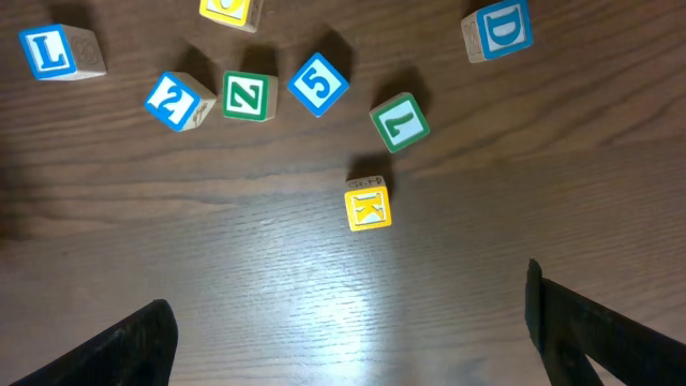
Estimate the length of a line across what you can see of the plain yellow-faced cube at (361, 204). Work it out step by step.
Actual size ≈ 3.0 cm
Opposite edges: (346, 207), (388, 200)
Size in pixels = √((388 − 346)² + (207 − 200)²) = 43 px
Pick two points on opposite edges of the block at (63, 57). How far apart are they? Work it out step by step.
Actual size ≈ 3.3 cm
Opposite edges: (57, 25), (67, 79)
Size in pixels = √((67 − 57)² + (79 − 25)²) = 55 px
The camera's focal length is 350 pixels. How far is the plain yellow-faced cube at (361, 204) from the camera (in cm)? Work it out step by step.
Distance from the camera = focal length × actual size / size in pixels = 350 × 3.0 / 43 = 24.4 cm
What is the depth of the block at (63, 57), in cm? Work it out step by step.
Distance from the camera = focal length × actual size / size in pixels = 350 × 3.3 / 55 = 21.0 cm
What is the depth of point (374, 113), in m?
0.230
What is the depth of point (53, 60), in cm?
22.5
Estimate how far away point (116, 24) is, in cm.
24.6
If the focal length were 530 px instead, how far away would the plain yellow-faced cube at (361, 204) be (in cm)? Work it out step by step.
Distance from the camera = focal length × actual size / size in pixels = 530 × 3.0 / 43 = 37.0 cm
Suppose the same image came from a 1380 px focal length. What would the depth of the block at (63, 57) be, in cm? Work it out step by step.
Distance from the camera = focal length × actual size / size in pixels = 1380 × 3.3 / 55 = 82.8 cm
